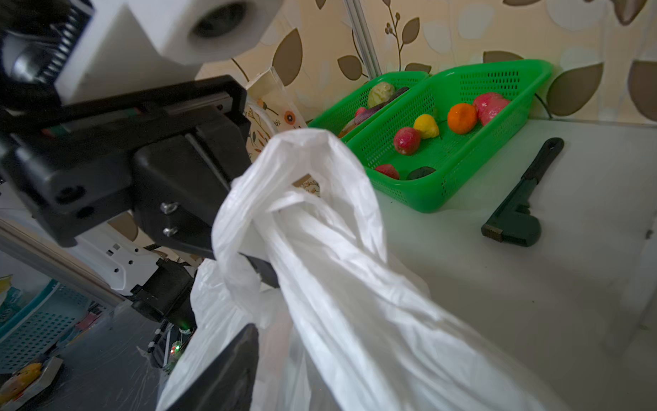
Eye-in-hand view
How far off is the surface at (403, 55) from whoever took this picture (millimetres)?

roughly 681 millimetres

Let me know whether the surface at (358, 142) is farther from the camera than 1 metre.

no

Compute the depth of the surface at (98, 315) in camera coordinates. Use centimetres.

roughly 73.6 centimetres

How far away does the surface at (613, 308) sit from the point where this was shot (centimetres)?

roughly 22.4 centimetres

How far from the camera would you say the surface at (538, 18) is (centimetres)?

roughly 38.7 centimetres

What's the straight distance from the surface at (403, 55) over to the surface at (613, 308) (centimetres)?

roughly 68.7 centimetres

